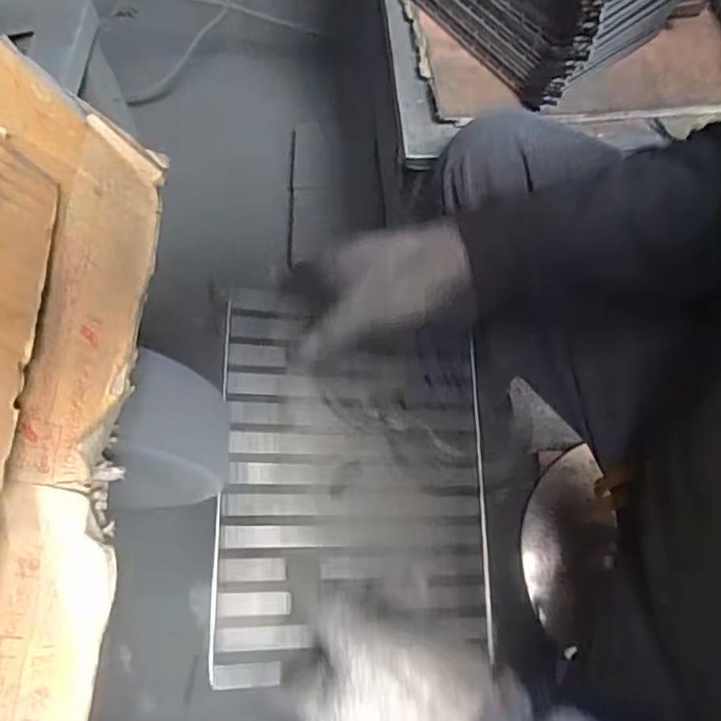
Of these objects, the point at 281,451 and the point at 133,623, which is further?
the point at 133,623

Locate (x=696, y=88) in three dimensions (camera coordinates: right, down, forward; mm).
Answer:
(353, -285, 664)

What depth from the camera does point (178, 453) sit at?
0.404m

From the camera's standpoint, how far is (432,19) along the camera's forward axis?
0.685 meters

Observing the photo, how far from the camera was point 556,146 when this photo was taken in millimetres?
541

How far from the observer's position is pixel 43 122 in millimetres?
275

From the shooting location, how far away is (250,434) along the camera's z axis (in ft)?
1.385

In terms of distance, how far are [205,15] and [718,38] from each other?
0.886m

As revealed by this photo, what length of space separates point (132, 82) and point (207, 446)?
0.997m

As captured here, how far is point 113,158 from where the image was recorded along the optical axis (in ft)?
1.019

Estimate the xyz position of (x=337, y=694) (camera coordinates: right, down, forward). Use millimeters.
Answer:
(-13, 186, 353)

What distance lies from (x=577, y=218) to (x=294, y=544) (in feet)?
0.932

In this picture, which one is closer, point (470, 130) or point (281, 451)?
point (281, 451)

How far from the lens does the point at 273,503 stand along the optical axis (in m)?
0.415

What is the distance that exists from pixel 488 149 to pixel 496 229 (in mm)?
144

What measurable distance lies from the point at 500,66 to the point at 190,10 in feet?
2.567

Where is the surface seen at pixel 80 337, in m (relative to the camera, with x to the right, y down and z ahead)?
(-0.119, -0.010, 0.270)

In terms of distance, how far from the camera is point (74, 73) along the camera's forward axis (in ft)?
2.985

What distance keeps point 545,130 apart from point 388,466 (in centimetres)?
33.2

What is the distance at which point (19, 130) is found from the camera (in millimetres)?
265

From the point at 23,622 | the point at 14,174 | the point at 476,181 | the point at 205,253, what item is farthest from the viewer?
the point at 205,253

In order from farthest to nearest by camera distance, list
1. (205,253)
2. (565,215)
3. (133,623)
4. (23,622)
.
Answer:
(205,253)
(133,623)
(565,215)
(23,622)

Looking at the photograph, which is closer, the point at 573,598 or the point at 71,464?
the point at 71,464
